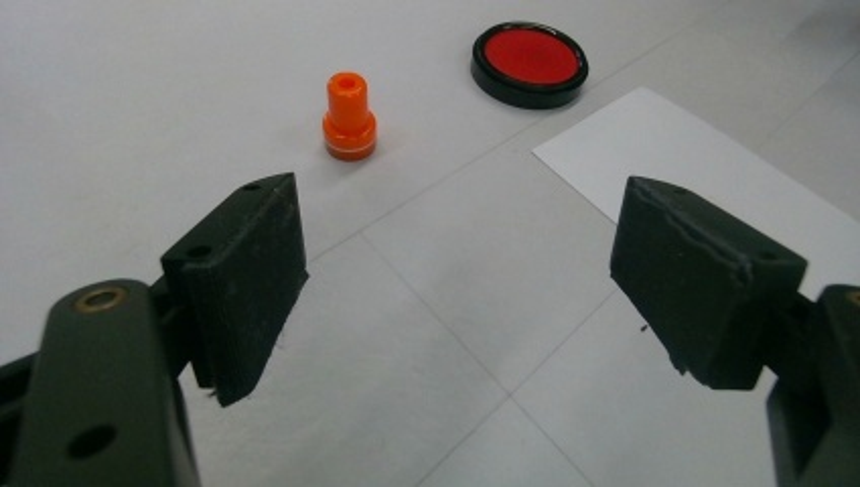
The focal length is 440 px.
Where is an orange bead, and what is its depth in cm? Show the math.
Pixel: (347, 120)
Edge pixels: (348, 74), (348, 159)
Apparent span = 159 − 74 = 85 px
Physical span ≈ 3.9 cm
Depth = focal length × physical span / apparent span = 440 × 3.9 / 85 = 20.2 cm
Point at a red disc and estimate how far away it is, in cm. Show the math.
Pixel: (524, 51)
Edge pixels: (485, 47), (578, 66)
Apparent span = √((578 − 485)² + (66 − 47)²) = 95 px
Physical span ≈ 5.6 cm
Depth = focal length × physical span / apparent span = 440 × 5.6 / 95 = 25.9 cm
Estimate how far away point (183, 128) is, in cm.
22.0
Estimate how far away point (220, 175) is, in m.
0.205
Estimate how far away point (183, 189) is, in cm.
19.9
